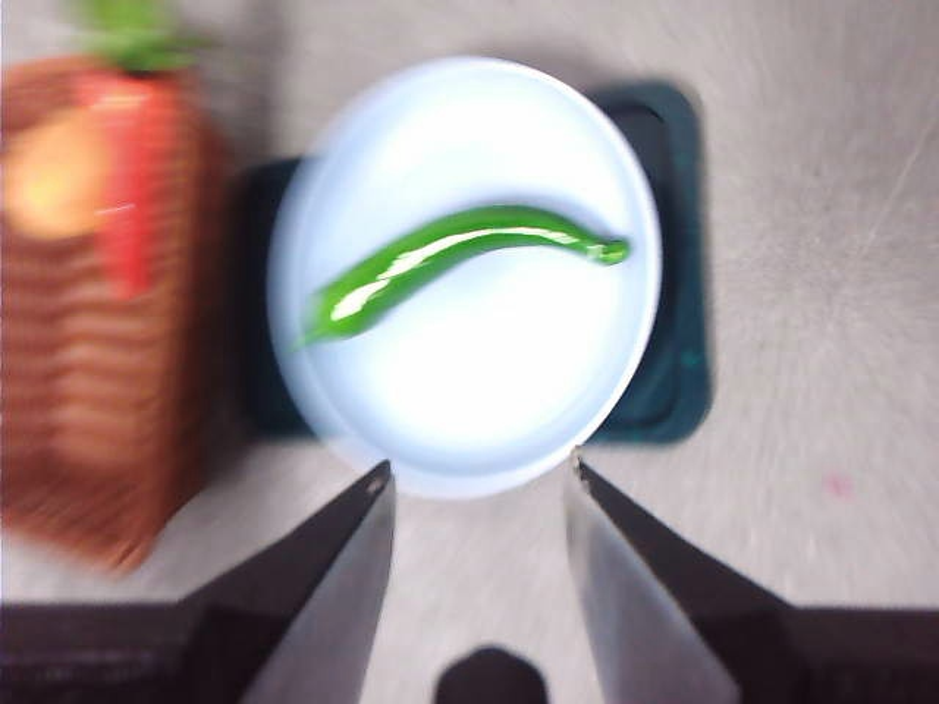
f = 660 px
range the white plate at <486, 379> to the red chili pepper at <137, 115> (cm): 22.2
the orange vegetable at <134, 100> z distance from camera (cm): 33.5
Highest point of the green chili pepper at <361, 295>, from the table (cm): 3.5
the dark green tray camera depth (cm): 28.5
